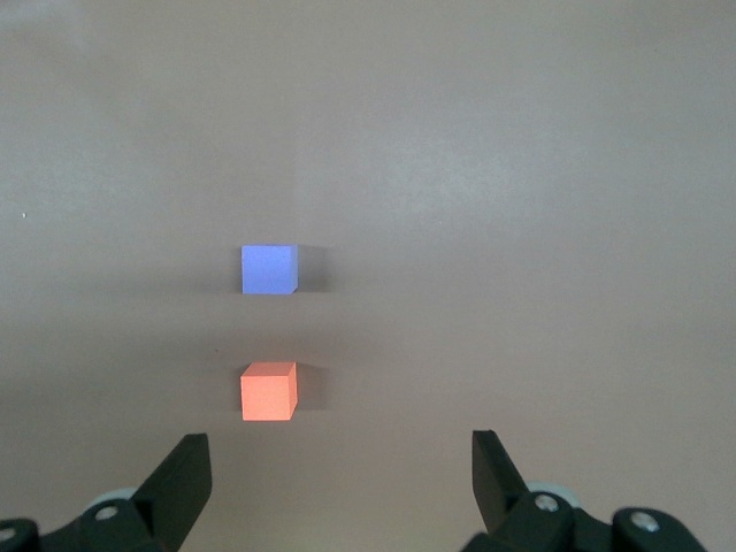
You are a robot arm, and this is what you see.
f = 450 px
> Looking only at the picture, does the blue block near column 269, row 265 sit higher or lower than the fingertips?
higher
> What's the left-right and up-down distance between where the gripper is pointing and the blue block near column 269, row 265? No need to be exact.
111 mm to the left and 30 mm up
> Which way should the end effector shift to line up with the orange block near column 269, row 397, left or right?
left
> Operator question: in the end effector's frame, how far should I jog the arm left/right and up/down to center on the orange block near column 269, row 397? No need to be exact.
117 mm to the left and 142 mm down
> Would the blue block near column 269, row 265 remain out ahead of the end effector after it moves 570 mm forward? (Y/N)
N
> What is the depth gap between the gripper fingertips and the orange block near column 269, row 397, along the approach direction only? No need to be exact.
399 mm
